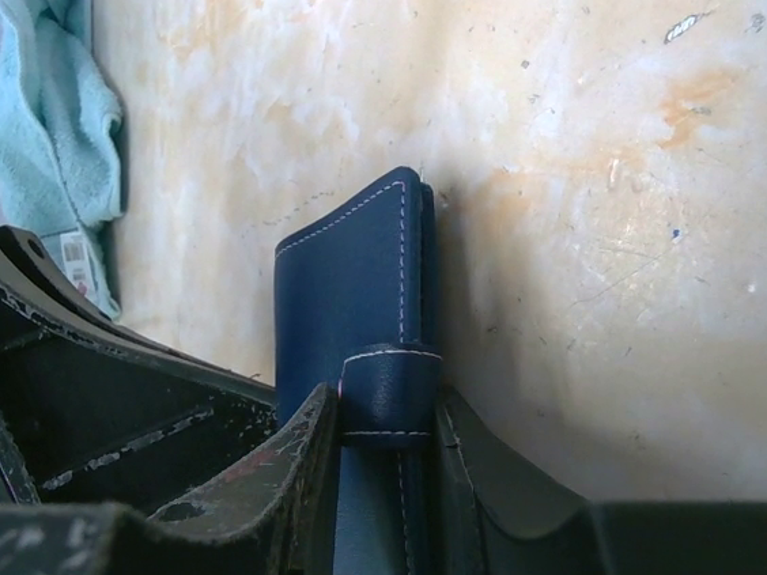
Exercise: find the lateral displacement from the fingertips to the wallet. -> 0.8 cm left.
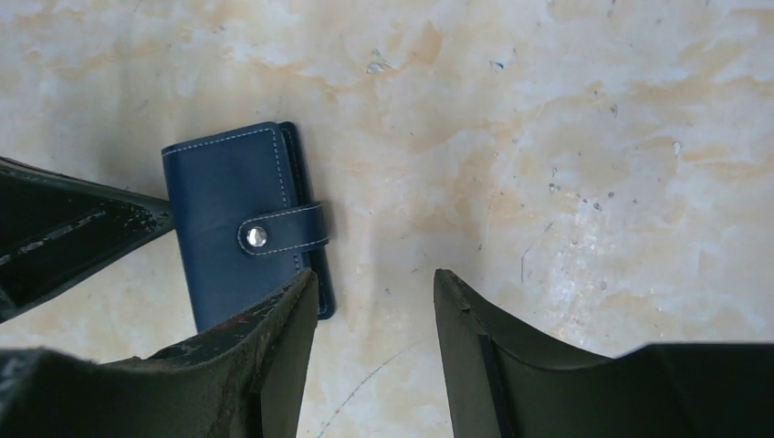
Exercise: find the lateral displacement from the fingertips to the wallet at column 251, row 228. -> 6.2 cm left.
